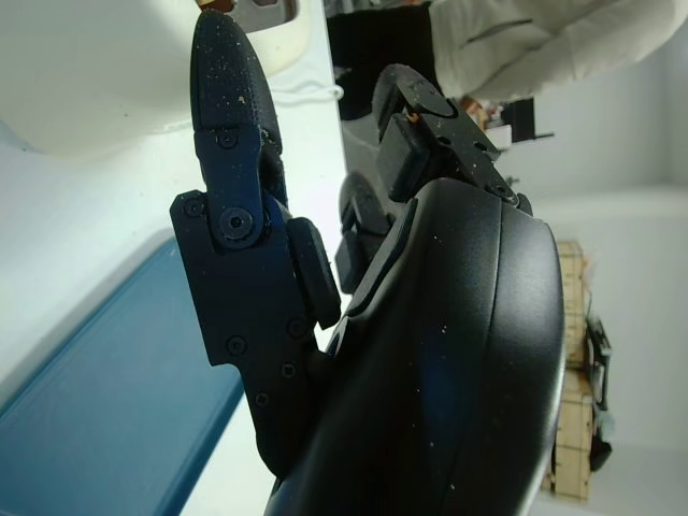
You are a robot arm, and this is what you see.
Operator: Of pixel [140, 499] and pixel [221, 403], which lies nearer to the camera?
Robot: pixel [140, 499]
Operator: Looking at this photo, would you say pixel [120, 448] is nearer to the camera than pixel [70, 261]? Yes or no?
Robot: no
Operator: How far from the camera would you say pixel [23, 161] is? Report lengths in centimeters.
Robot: 19.0 cm
